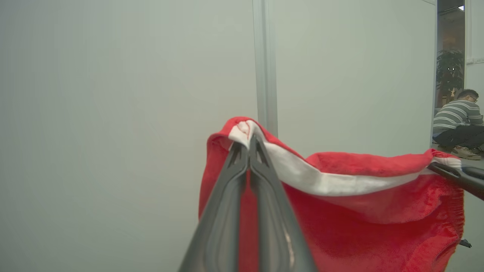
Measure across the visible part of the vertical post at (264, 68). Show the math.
Actual span ≈ 6.2 cm
Endpoints: (255, 68), (276, 68)
Apparent span = 276 − 255 = 21 px
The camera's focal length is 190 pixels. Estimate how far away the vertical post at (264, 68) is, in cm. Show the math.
Depth = focal length × actual span ÷ apparent span = 190 × 6.2 ÷ 21 = 56.1 cm
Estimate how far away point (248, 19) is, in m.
0.485
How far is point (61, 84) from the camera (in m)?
0.355
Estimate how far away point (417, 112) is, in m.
0.827
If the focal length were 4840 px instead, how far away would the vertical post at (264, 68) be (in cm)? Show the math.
Depth = focal length × actual span ÷ apparent span = 4840 × 6.2 ÷ 21 = 1429.0 cm
